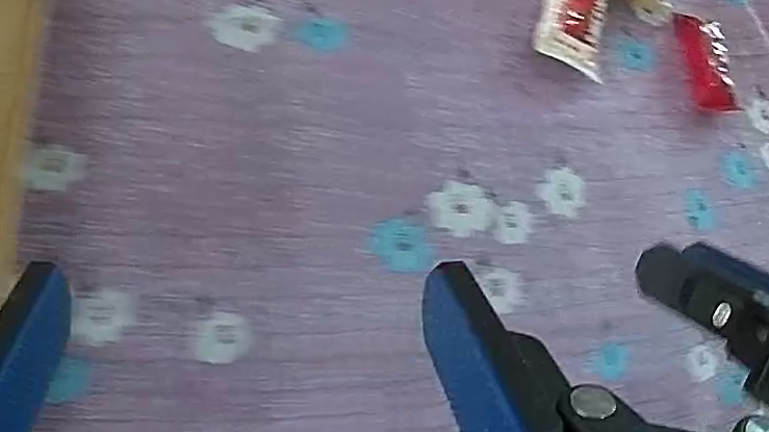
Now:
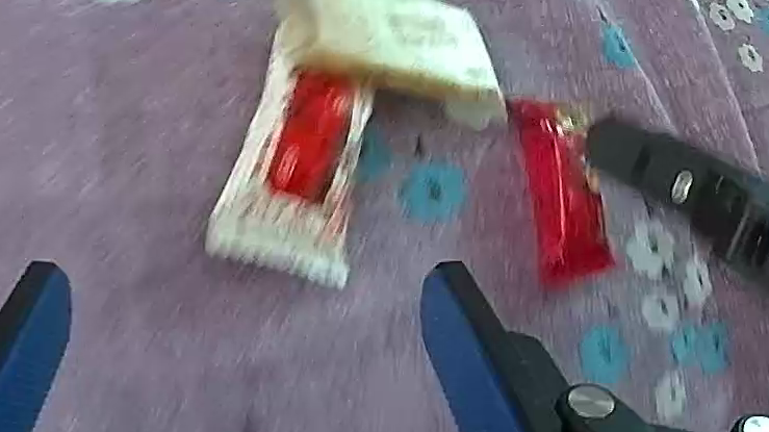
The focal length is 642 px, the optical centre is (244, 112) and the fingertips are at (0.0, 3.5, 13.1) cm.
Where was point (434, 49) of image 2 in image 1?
out of view
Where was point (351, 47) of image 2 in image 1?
out of view
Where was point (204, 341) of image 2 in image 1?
[535, 107]
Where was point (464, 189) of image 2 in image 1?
[652, 57]
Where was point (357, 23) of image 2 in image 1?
out of view
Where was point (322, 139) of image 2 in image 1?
[584, 6]
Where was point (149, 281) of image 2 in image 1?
[504, 72]
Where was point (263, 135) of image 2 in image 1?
[554, 3]
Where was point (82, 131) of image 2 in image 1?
out of view
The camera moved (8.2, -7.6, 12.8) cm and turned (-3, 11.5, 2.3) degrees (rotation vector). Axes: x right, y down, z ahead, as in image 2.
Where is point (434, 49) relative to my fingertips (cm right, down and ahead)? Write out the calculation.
In image 1: out of view, so can't triangulate
Estimated depth ≈ 18.6 cm
Right of the camera ≈ 5.7 cm
Down from the camera ≈ -1.9 cm
Offset = (right, down, depth) - fingertips = (5.7, -1.9, 18.6) - (0.0, 3.5, 13.1) = (5.7, -5.4, 5.5) cm
Would closing now pinch that exact spot? no
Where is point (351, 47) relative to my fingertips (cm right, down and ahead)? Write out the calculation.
In image 1: out of view, so can't triangulate
Estimated depth ≈ 16.8 cm
Right of the camera = (x - centre x) × depth / focal length = (351 - 244) × 16.8 / 642 = 2.8 cm
Down from the camera = (y - centre y) × depth / focal length = (47 - 112) × 16.8 / 642 = -1.7 cm
Offset = (right, down, depth) - fingertips = (2.8, -1.7, 16.8) - (0.0, 3.5, 13.1) = (2.8, -5.2, 3.7) cm
Would closing now pinch that exact spot? no
